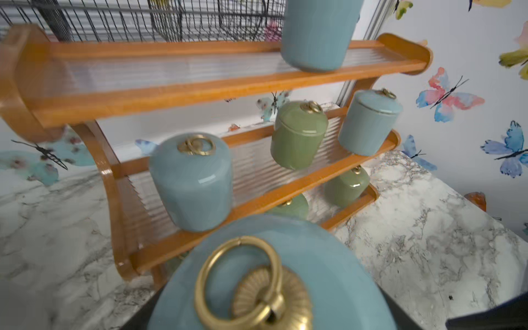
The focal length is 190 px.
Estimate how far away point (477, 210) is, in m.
0.529
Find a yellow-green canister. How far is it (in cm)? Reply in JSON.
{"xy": [301, 121], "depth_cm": 24.7}
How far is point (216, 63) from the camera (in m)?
0.190
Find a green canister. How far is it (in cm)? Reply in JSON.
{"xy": [345, 187], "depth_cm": 38.4}
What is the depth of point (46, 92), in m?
0.118
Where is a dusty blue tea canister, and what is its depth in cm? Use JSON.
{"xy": [319, 22], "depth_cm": 17.2}
